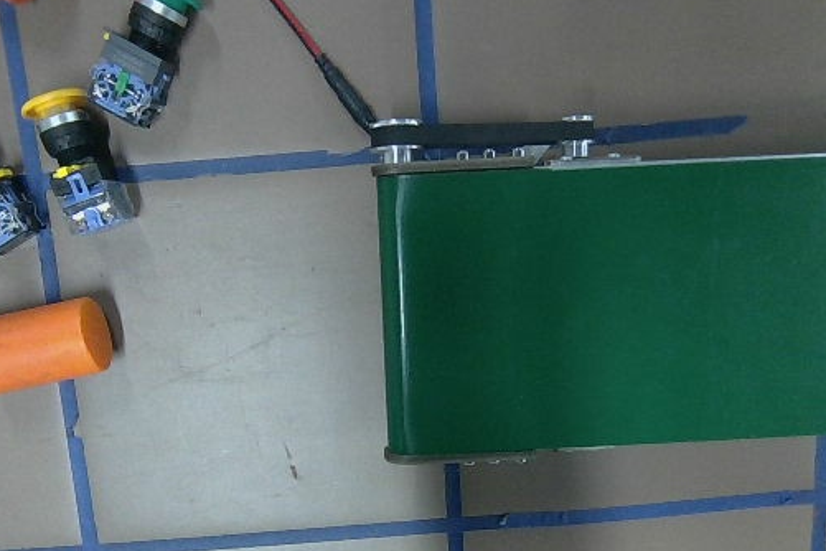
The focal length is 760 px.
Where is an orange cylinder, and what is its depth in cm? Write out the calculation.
Position in the image: (51, 343)
Endpoints: (21, 312), (37, 385)
Apparent size = sqrt((37 - 21)^2 + (385 - 312)^2) = 75 px
Physical size ≈ 4.3 cm
Distance from the camera = focal length * physical size / apparent size = 760 * 4.3 / 75 = 43.6 cm
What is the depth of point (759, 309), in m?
0.41
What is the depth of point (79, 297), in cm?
47.4
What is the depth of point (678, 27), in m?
0.44
